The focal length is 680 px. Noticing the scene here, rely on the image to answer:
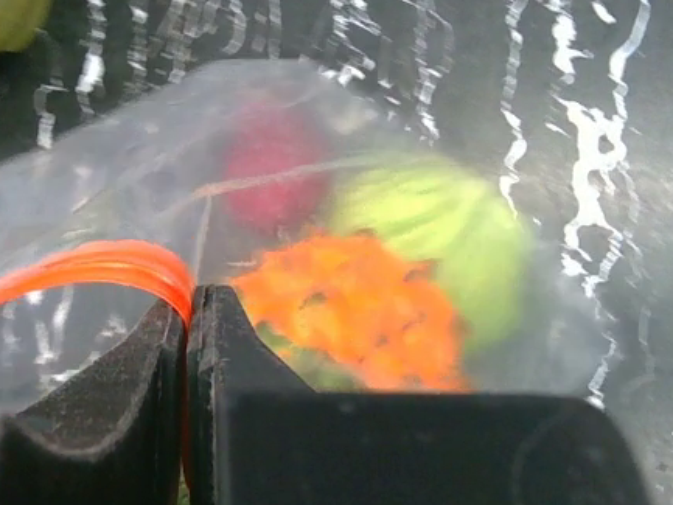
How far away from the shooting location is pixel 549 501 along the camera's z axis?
0.110ft

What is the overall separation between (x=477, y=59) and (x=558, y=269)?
121 millimetres

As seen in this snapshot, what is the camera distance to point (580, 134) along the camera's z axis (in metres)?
0.369

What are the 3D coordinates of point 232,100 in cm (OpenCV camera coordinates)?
(-6.7, -9.7, 42.2)

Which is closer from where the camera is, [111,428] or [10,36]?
[111,428]

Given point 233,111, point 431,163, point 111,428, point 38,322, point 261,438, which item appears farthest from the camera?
point 38,322

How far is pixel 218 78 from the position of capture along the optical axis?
1.393 ft

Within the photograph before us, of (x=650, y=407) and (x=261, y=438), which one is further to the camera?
(x=650, y=407)

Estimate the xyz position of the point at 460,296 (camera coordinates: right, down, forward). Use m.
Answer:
(0.062, 0.022, 0.363)

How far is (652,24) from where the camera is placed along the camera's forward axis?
36.0cm

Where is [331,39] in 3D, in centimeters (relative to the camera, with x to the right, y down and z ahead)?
(-0.4, -12.8, 40.4)

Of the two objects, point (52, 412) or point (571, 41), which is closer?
point (52, 412)

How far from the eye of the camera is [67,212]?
0.445m

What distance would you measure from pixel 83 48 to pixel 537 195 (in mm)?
316

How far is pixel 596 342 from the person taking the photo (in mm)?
367

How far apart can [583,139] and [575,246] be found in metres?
0.056

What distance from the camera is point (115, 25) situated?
0.446 meters

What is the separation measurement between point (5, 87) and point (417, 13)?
30.6 centimetres

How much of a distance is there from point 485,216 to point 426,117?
6.5cm

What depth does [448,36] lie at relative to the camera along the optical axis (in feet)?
1.268

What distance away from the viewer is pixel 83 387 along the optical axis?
8.6cm

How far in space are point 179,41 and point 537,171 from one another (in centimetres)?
23.7

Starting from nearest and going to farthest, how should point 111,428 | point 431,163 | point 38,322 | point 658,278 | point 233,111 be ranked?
1. point 111,428
2. point 658,278
3. point 431,163
4. point 233,111
5. point 38,322
